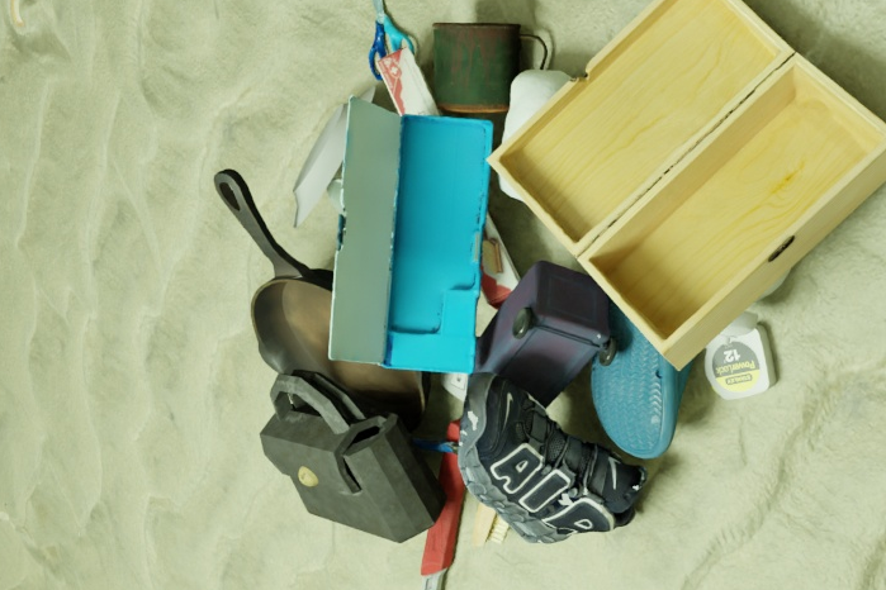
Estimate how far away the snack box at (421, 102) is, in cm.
117.8
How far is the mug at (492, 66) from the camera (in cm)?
112.6
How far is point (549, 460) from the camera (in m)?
1.052
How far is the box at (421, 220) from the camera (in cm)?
109.6
